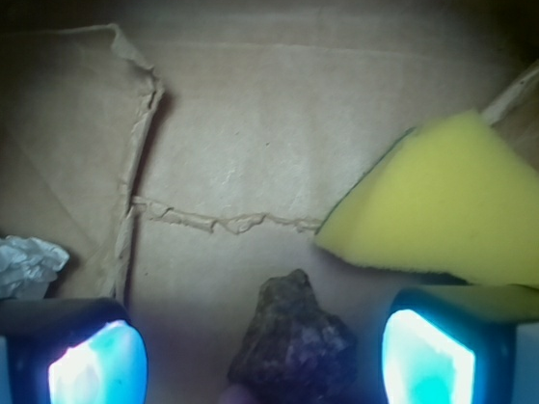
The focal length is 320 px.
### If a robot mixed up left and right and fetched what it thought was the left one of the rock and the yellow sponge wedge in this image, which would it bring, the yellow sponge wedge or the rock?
The yellow sponge wedge.

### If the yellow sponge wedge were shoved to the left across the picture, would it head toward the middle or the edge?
The middle.

